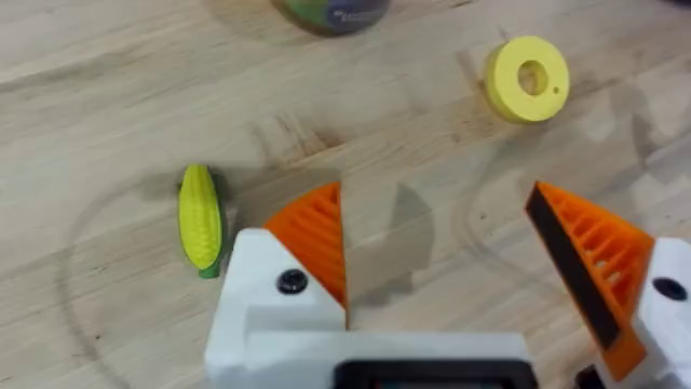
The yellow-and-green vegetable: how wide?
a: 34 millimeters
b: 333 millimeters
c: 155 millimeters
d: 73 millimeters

a

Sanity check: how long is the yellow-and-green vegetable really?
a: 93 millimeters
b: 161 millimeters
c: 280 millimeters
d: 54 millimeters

a

